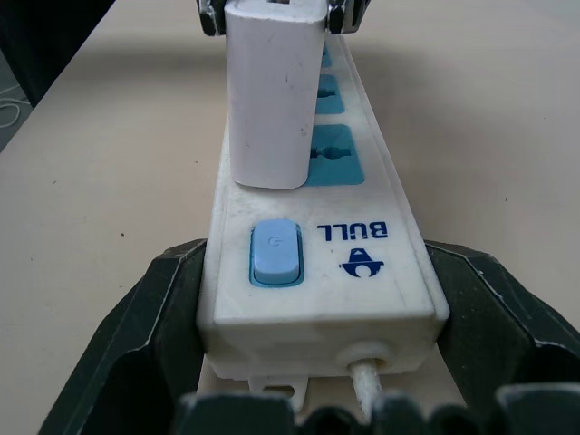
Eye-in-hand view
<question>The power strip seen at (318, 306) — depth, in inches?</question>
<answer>roughly 3.0 inches</answer>
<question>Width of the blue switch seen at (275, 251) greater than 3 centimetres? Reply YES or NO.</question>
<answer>NO</answer>
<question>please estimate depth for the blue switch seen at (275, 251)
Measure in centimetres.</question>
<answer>roughly 8.3 centimetres</answer>
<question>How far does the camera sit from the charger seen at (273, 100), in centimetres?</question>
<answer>roughly 8.6 centimetres</answer>
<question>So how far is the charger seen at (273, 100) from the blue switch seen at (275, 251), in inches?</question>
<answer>roughly 1.4 inches</answer>
